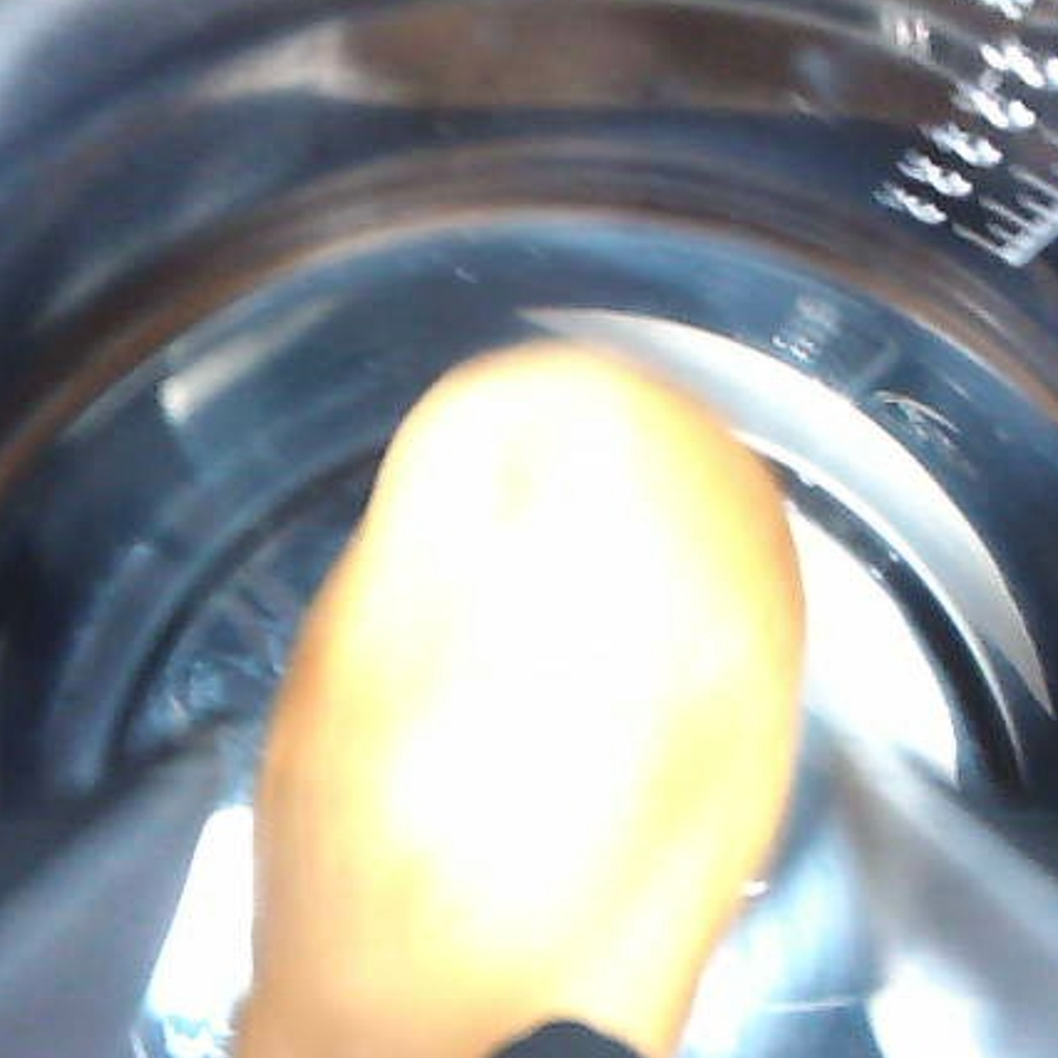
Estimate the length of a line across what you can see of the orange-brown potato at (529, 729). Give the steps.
Actual size ≈ 7.6 cm
Edges: (503, 1050), (562, 342)
Apparent size = √((562 − 503)² + (1050 − 342)²) = 710 px
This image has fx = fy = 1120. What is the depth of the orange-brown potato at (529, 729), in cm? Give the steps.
Depth = focal length × actual size ÷ apparent size = 1120 × 7.6 ÷ 710 = 12.0 cm
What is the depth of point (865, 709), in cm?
17.4
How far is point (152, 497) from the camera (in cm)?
15.9
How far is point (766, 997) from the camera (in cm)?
16.9
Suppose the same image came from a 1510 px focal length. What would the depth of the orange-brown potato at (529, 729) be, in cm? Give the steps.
Depth = focal length × actual size ÷ apparent size = 1510 × 7.6 ÷ 710 = 16.2 cm
